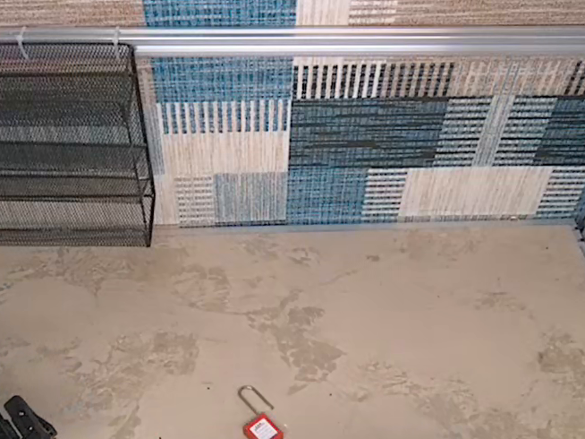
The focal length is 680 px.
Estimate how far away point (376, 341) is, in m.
1.077
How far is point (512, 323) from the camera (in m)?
1.111
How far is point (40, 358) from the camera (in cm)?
106.1
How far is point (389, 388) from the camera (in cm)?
102.7
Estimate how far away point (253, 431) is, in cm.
95.3
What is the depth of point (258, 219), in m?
1.271
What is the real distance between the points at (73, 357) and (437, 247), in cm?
66.0
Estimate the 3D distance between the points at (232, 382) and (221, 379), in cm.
1.7
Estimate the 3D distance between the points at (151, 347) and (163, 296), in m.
0.106
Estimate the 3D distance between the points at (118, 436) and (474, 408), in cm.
52.3
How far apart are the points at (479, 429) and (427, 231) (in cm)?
41.3
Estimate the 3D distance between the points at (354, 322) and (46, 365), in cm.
49.5
